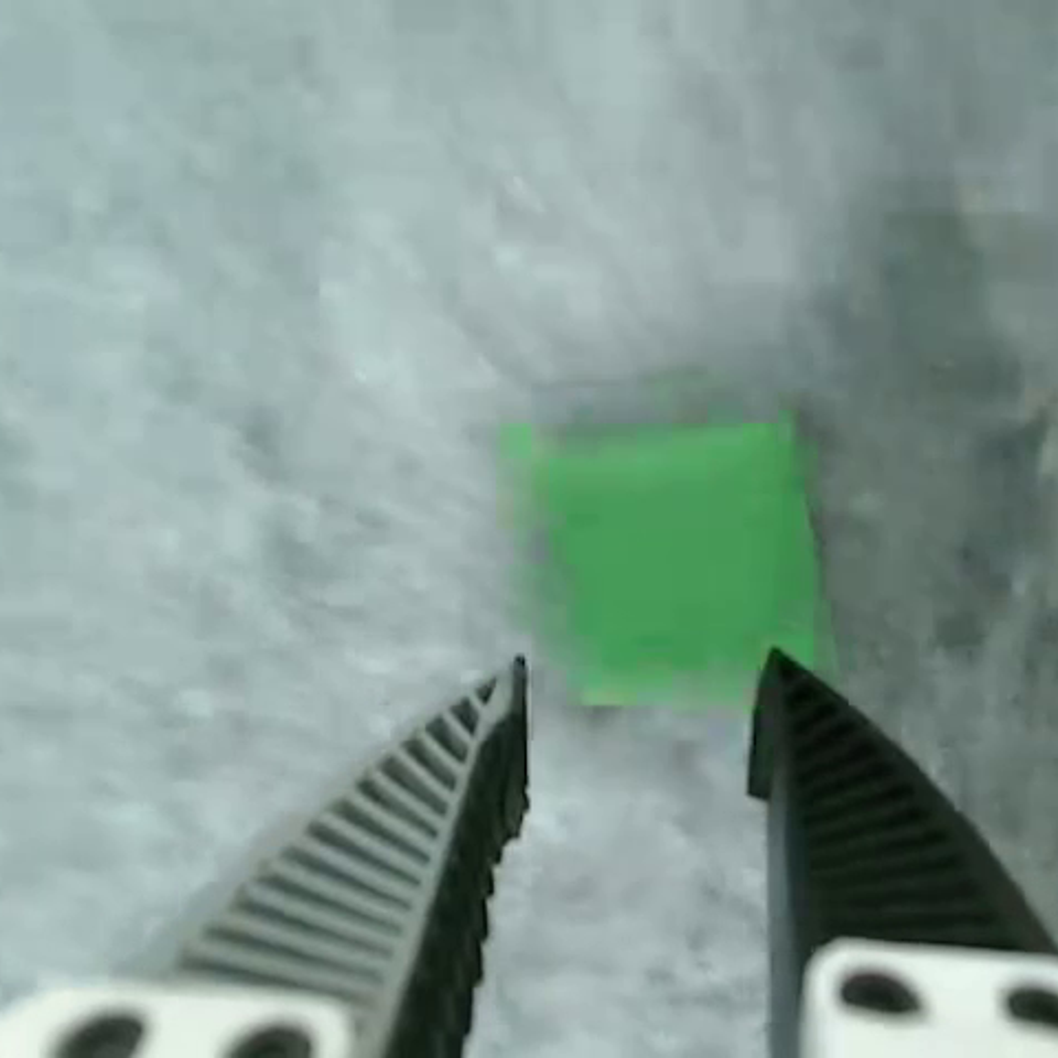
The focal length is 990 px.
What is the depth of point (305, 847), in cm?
9.0
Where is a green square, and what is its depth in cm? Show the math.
Pixel: (677, 571)
Endpoints: (538, 582), (815, 538)
Size in the image = sqrt((815 - 538)**2 + (582 - 538)**2) = 280 px
Real size ~ 4.0 cm
Depth = focal length * real size / size in the image = 990 * 4.0 / 280 = 14.1 cm
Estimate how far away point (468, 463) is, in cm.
14.5
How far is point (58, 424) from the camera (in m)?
0.149
